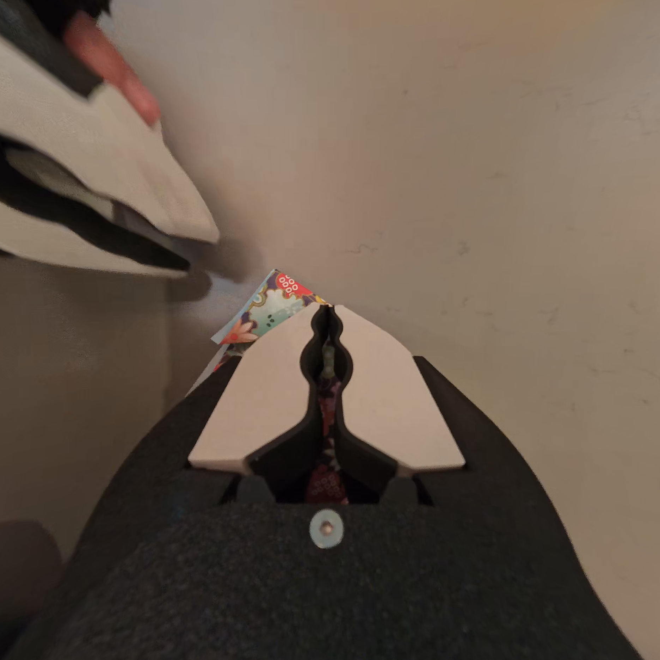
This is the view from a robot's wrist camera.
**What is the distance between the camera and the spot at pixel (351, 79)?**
6.3 inches

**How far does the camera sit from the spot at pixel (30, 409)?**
5.4 inches

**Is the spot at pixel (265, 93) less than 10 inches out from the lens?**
Yes

